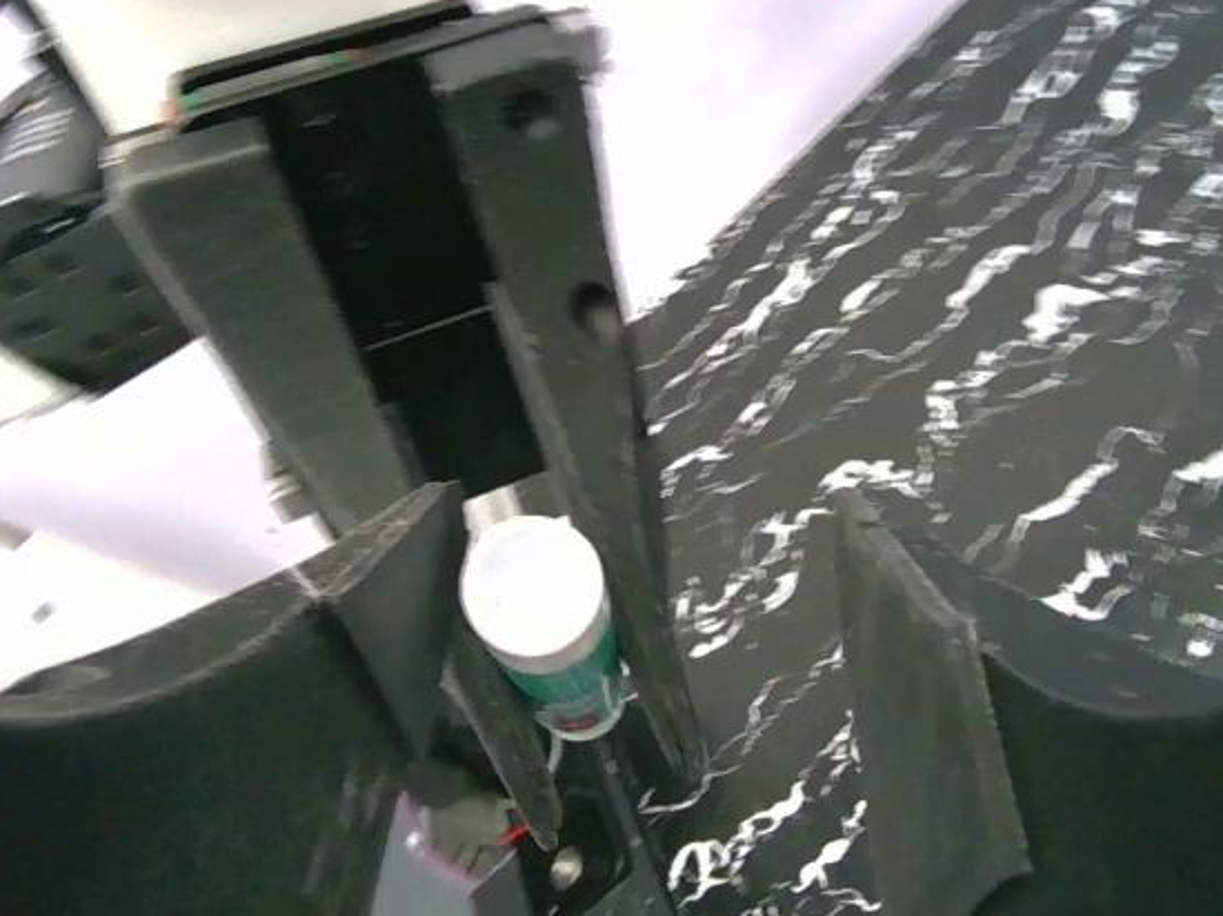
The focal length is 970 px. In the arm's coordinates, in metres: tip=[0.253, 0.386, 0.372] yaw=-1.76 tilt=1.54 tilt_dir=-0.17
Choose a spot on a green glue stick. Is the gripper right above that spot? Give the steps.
Green glue stick: pixel (537, 610)
Where the gripper would land: (1189, 875)
Error right in the image ≈ -0.011 m
Error up in the image ≈ -0.018 m, ignoring height (the point only appears above the landing spot because of the viewpoint)
Image right, in the arm's axes = (cos(yaw), sin(yaw)) = (cos(-1.76), sin(-1.76)) = (-0.188, -0.982)
Image up, in the arm's axes = (-sin(yaw), cos(yaw)) = (0.982, -0.188)
Move = error right × image right + error up × image up = -0.011 × (-0.188, -0.982) + (-0.018) × (0.982, -0.188) = (-0.016, 0.014) m
Goal = tip + move = (0.253, 0.386) + (-0.016, 0.014) = (0.237, 0.400) m
Length of the move = √((-0.016)² + 0.014²) = 0.021 m
Lined up (within 0.02 m)? 0.021 ≥ 0.02, so no
